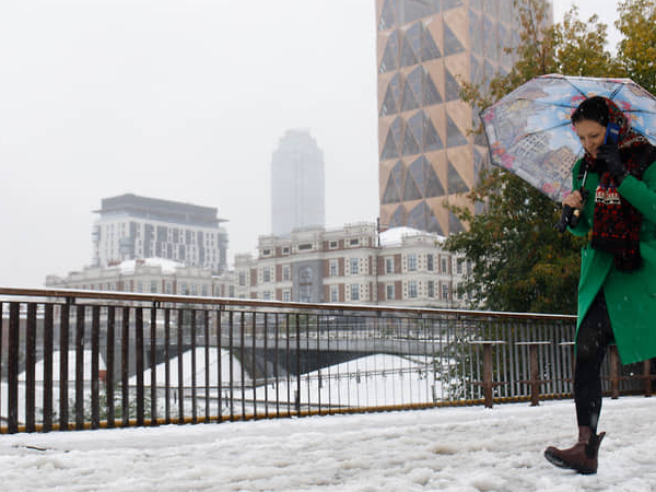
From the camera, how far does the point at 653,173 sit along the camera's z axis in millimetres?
3634

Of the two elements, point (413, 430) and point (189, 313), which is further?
point (189, 313)

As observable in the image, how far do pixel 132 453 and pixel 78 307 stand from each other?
5.80ft

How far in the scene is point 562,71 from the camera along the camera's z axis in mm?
19172

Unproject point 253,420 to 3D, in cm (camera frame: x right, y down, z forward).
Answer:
(-66, 154, 673)

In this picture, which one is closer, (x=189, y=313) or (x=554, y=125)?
(x=554, y=125)

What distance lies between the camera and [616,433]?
5.42 metres

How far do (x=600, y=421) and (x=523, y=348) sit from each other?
3598 mm

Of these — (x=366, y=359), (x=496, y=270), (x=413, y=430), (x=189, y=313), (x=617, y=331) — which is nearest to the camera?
(x=617, y=331)

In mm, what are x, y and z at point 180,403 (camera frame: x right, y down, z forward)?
(-1242, 1333, 6412)

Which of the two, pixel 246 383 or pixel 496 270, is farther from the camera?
pixel 496 270

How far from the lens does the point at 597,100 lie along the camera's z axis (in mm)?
3705

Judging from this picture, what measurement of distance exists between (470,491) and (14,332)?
12.1ft

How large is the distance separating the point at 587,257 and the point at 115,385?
389cm

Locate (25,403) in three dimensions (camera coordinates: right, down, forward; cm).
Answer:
(-220, 115, 546)

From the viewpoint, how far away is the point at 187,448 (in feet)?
15.4

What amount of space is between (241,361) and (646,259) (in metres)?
4.12

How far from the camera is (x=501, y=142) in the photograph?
5.06 metres

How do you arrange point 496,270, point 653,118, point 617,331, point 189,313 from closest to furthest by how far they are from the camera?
point 617,331 < point 653,118 < point 189,313 < point 496,270

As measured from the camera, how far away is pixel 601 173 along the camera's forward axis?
148 inches

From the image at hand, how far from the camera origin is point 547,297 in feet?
60.0

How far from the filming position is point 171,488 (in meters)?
3.35

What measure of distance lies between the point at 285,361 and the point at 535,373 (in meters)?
3.56
